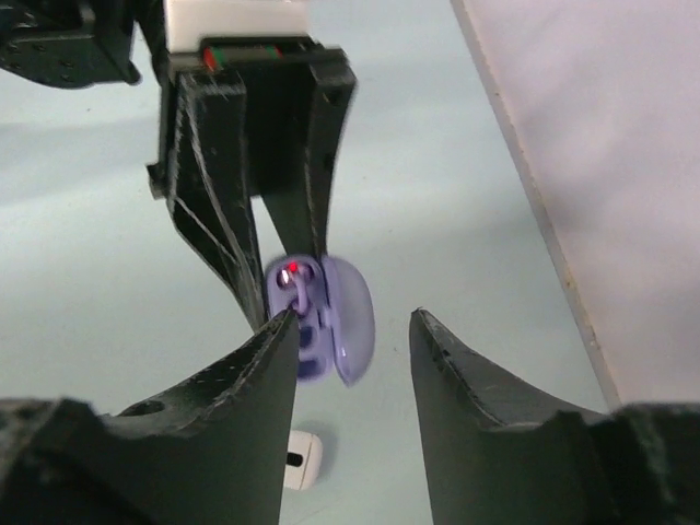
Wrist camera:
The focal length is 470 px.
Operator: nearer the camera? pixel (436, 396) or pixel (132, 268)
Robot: pixel (436, 396)
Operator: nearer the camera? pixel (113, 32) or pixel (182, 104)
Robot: pixel (182, 104)
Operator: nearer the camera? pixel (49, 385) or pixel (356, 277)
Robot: pixel (356, 277)
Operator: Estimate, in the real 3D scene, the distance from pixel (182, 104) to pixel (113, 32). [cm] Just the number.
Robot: 9.5
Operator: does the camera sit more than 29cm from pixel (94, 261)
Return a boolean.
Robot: true
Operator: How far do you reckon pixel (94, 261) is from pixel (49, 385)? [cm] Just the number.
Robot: 12.8
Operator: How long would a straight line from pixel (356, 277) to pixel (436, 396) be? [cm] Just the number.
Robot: 12.4
